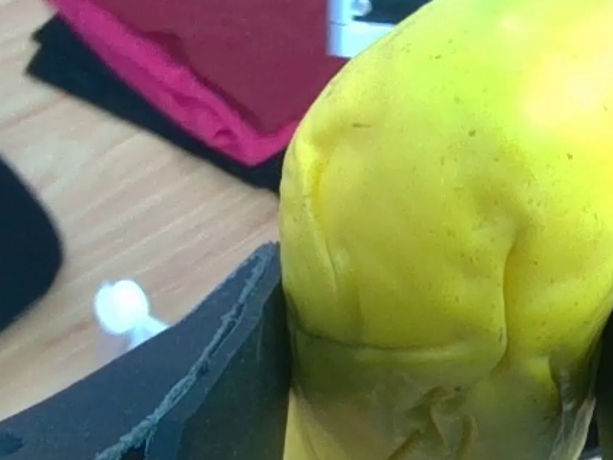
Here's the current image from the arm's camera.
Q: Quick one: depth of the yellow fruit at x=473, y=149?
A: 107 millimetres
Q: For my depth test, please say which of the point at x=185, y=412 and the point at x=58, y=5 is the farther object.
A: the point at x=58, y=5
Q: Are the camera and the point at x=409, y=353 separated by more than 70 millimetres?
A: yes
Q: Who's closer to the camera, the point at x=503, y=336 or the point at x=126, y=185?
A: the point at x=503, y=336
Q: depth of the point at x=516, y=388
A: 123 millimetres
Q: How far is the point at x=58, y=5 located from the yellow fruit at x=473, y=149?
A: 580 millimetres
